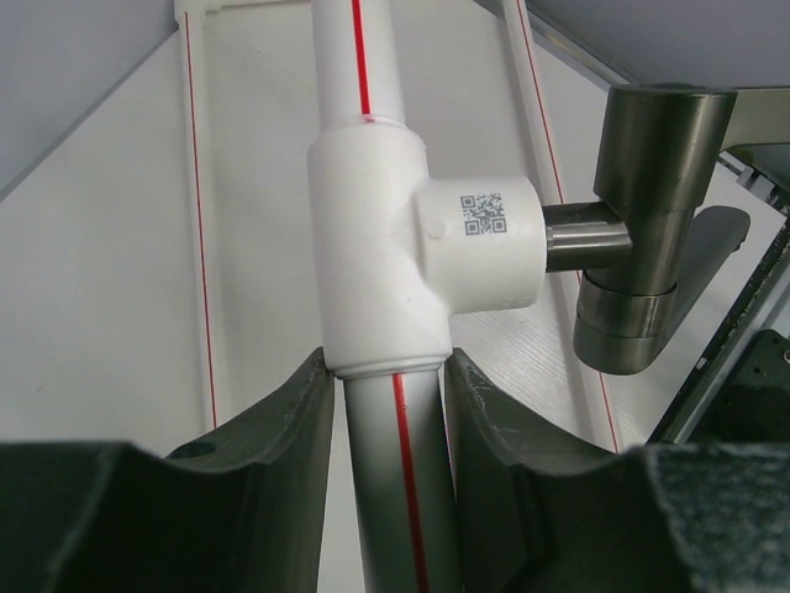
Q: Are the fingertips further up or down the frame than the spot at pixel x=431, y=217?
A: In the frame, the fingertips appear further down.
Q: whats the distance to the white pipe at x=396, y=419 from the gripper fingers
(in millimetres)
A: It measures 32 millimetres.
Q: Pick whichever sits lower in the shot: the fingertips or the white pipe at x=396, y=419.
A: The white pipe at x=396, y=419 is lower in the shot.
